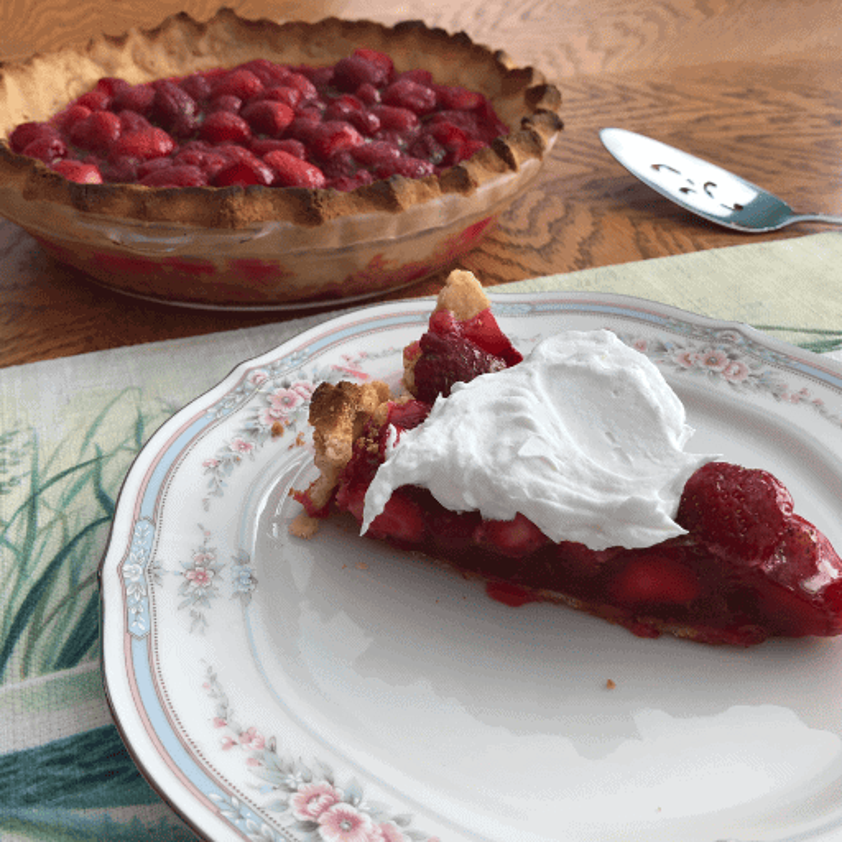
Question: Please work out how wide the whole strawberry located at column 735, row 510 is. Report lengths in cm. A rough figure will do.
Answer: 3 cm.

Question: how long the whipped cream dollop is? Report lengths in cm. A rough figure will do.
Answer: 8 cm.

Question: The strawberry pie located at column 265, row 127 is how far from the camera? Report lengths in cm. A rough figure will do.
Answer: 51 cm.

